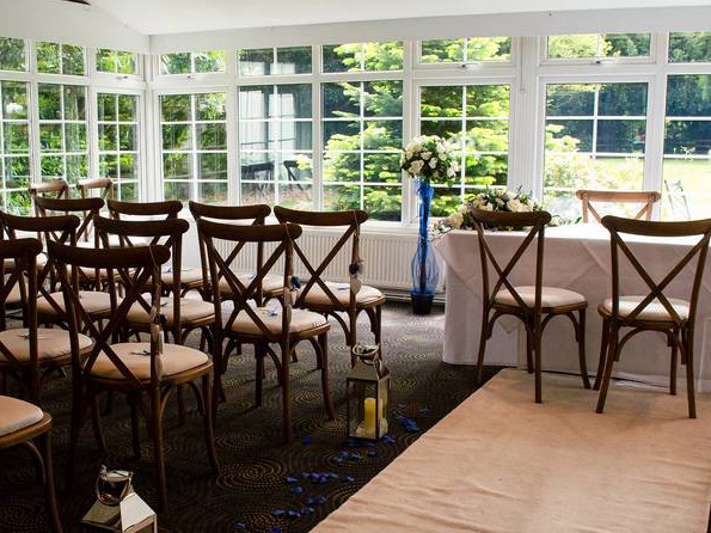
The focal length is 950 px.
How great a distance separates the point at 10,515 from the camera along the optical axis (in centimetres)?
346

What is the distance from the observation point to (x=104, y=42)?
28.2 ft

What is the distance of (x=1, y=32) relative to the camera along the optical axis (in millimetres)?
7326

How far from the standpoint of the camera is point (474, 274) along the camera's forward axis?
5529 millimetres

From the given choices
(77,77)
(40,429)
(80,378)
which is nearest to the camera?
(40,429)

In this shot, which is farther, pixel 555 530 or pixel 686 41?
pixel 686 41

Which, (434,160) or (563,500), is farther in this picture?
(434,160)

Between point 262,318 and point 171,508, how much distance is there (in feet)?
4.17

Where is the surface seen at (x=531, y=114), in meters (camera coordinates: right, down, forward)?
(1.42, -1.23, 7.91)

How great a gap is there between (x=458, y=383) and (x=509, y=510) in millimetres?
1867

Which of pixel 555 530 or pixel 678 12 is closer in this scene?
pixel 555 530

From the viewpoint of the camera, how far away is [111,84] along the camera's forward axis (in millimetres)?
8891

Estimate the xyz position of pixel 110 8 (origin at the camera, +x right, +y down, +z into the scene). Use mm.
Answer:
(-2219, -2333, 8553)

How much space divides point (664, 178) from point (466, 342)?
2766 mm

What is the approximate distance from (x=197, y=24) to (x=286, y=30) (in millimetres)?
852

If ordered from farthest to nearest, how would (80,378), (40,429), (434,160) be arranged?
(434,160) > (80,378) > (40,429)

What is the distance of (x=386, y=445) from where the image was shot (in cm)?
430

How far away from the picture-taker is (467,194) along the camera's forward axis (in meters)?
8.17

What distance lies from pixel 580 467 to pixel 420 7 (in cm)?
477

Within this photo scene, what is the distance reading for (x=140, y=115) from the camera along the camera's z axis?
947cm

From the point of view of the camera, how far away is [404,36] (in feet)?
26.5

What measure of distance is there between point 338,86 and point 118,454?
5224mm

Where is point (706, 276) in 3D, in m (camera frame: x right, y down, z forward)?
(1.82, 0.06, 5.09)
